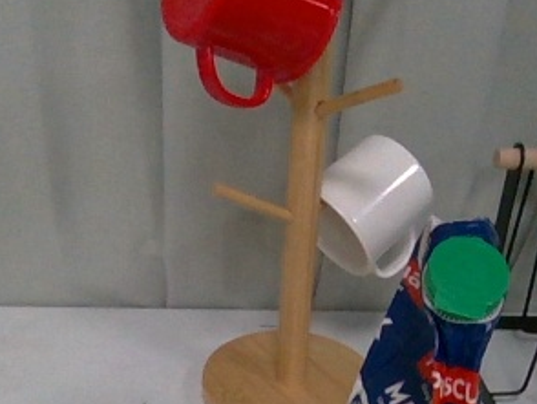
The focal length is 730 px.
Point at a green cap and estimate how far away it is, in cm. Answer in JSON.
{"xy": [466, 278], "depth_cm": 26.8}
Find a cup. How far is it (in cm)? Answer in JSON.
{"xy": [377, 189], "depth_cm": 45.6}
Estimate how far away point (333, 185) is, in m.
0.458
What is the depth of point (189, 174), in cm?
52.7
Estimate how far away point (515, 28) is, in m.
0.486
